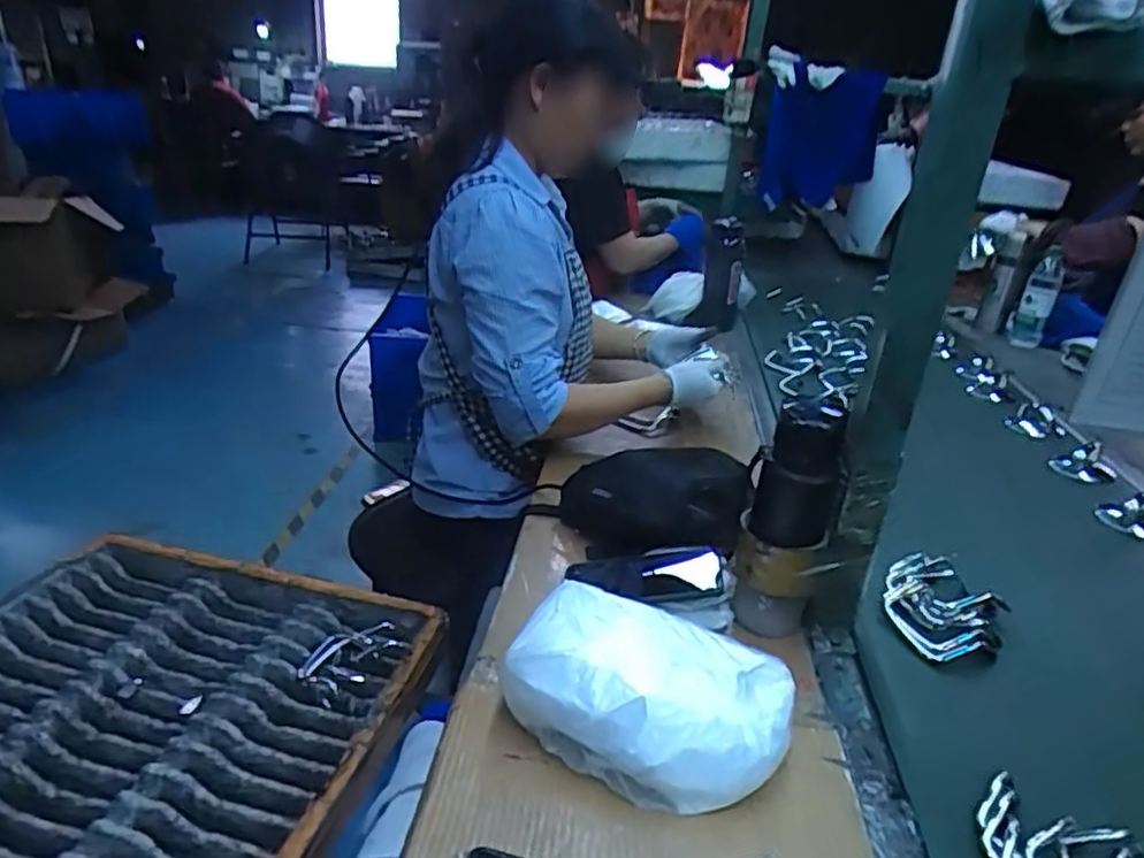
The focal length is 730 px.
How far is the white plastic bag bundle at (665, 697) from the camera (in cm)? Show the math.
Edges: (506, 649), (784, 759)
True span ≈ 23.9 cm
Apparent span = sqrt((784 - 506)^2 + (759 - 649)^2) = 299 px
Depth = focal length * true span / apparent span = 730 * 23.9 / 299 = 58.4 cm
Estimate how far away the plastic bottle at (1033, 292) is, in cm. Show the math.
Edges: (1056, 246), (1018, 347)
True span ≈ 24.2 cm
Apparent span = sqrt((1056 - 1018)^2 + (347 - 246)^2) = 108 px
Depth = focal length * true span / apparent span = 730 * 24.2 / 108 = 163.6 cm
